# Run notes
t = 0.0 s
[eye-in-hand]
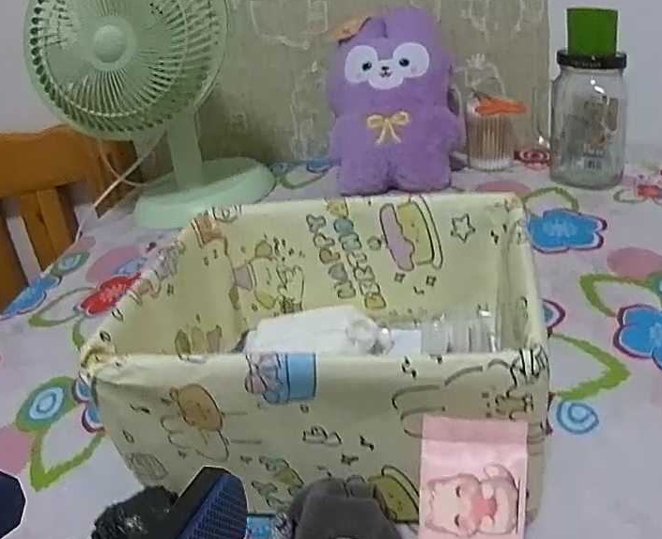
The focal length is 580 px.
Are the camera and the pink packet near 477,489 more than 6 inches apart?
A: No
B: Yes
B
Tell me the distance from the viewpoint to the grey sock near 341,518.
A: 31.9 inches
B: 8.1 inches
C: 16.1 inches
B
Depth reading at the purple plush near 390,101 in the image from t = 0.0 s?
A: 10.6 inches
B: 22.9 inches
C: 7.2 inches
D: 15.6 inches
B
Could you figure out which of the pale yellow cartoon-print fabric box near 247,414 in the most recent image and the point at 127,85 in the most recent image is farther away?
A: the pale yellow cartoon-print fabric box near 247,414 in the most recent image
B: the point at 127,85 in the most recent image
B
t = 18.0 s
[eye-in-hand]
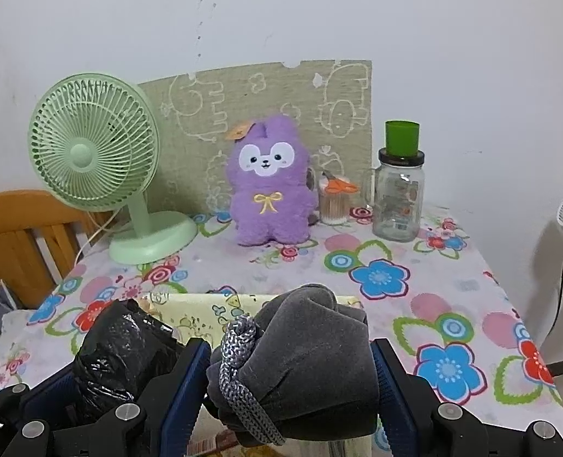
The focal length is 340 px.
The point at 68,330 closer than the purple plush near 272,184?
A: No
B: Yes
B
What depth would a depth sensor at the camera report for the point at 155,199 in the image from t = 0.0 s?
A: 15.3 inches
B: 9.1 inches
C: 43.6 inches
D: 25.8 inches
D
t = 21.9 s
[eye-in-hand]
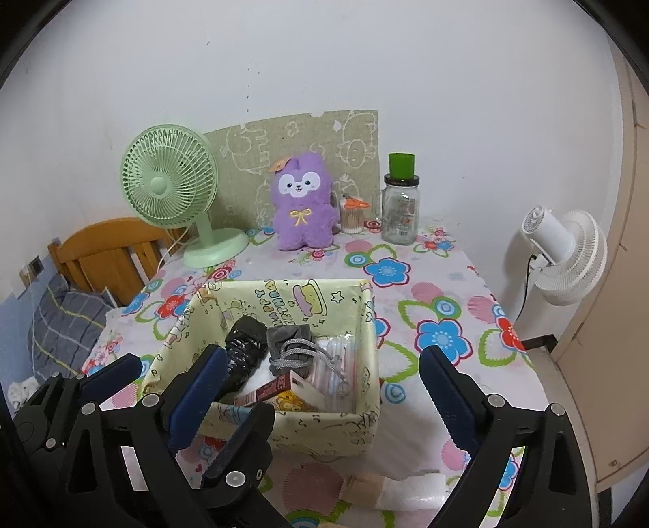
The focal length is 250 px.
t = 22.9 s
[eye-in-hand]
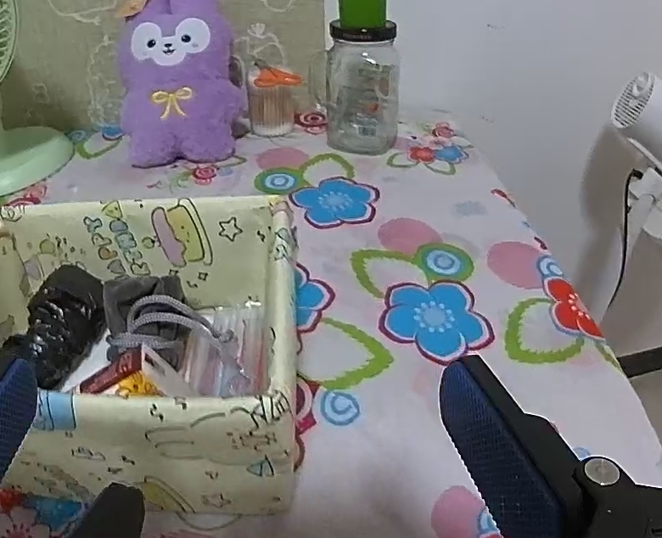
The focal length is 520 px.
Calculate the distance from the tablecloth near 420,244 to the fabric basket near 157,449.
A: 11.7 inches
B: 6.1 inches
A
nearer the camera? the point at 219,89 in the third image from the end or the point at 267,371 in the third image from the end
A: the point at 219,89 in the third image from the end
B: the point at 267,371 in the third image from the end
B
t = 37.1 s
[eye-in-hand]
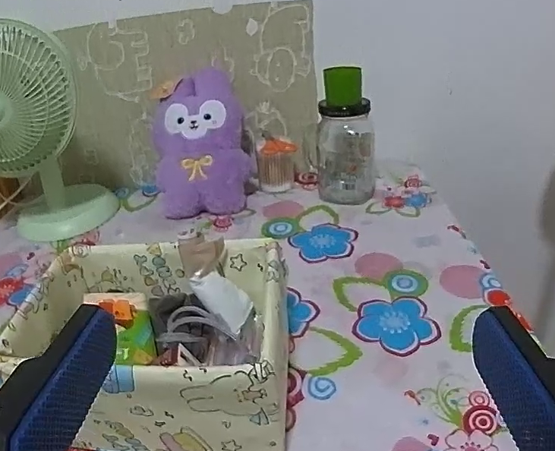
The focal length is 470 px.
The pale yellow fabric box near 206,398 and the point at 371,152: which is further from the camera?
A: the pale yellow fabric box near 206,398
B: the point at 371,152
B
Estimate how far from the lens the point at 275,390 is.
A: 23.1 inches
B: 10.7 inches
B
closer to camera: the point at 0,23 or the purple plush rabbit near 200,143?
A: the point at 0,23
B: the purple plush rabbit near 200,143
A
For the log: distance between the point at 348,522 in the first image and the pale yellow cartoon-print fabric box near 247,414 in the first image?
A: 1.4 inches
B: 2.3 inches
B
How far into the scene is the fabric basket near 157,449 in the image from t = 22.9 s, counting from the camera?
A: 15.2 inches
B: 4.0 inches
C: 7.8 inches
C
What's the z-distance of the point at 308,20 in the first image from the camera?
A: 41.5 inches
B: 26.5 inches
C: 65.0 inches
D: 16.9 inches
B
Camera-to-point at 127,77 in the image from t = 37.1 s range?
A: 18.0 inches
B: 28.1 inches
B
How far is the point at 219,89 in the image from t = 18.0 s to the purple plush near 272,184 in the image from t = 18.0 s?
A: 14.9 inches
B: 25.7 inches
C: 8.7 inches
C
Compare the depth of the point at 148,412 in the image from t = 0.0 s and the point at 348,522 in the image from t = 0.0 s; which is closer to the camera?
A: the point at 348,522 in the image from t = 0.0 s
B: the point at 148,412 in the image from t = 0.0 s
A
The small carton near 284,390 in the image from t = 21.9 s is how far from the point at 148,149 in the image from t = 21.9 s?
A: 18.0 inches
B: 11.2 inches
A
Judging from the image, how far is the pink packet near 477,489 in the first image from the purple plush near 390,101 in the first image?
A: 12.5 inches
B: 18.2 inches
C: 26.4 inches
B
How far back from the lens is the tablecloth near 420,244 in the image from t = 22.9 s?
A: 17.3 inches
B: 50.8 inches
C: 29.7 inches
A
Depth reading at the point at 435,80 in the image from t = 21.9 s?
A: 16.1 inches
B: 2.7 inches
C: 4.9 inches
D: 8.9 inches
A
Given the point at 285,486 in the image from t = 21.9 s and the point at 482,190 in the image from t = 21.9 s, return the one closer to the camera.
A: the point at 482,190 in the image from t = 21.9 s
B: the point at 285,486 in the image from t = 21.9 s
B
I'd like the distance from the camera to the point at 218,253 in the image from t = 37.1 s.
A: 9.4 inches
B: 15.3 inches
B
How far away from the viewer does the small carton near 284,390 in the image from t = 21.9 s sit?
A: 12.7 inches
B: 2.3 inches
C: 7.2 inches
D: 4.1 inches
C
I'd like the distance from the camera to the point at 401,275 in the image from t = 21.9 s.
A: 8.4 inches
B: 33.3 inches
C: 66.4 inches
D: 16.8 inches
D
